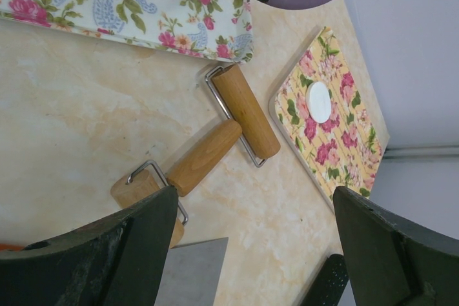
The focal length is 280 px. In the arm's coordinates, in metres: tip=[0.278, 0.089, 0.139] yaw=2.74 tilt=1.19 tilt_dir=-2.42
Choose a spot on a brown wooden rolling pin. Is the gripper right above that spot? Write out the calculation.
Brown wooden rolling pin: pixel (204, 155)
Going straight down, the gripper lands at: (145, 189)
Gap right in the picture ≈ 0.041 m
Gap up in the picture ≈ 0.029 m
Picture right, in the arm's axes = (cos(yaw), sin(yaw)) = (cos(2.74), sin(2.74)) = (-0.920, 0.391)
Picture up, in the arm's axes = (-sin(yaw), cos(yaw)) = (-0.391, -0.920)
Move = gap right × picture right + gap up × picture up = 0.041 × (-0.920, 0.391) + 0.029 × (-0.391, -0.920) = (-0.049, -0.011) m
New position = tip + move = (0.278, 0.089) + (-0.049, -0.011) = (0.229, 0.078) m
Distance to move = √((-0.049)² + (-0.011)²) = 0.050 m
Lined up (within 0.02 m)? 0.050 ≥ 0.02, so no
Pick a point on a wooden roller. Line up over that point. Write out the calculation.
Wooden roller: pixel (229, 81)
Going straight down, the gripper lands at: (145, 189)
Gap right in the picture ≈ 0.066 m
Gap up in the picture ≈ 0.106 m
Picture right, in the arm's axes = (cos(yaw), sin(yaw)) = (cos(2.74), sin(2.74)) = (-0.920, 0.391)
Picture up, in the arm's axes = (-sin(yaw), cos(yaw)) = (-0.391, -0.920)
Move = gap right × picture right + gap up × picture up = 0.066 × (-0.920, 0.391) + 0.106 × (-0.391, -0.920) = (-0.102, -0.072) m
New position = tip + move = (0.278, 0.089) + (-0.102, -0.072) = (0.176, 0.017) m
Distance to move = √((-0.102)² + (-0.072)²) = 0.125 m
Lined up before the move (within 0.02 m)? 0.125 ≥ 0.02, so no
